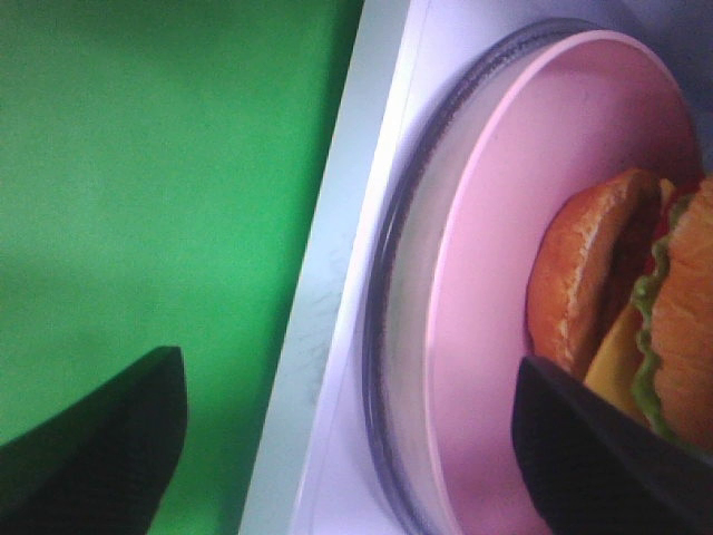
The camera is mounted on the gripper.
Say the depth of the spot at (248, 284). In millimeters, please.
Close to 208mm.

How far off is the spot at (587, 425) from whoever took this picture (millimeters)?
Approximately 97mm.

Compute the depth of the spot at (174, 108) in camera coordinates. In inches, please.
The depth is 7.4in.

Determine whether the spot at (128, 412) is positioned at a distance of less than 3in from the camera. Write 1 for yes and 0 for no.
0

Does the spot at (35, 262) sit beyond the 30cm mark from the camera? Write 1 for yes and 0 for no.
0

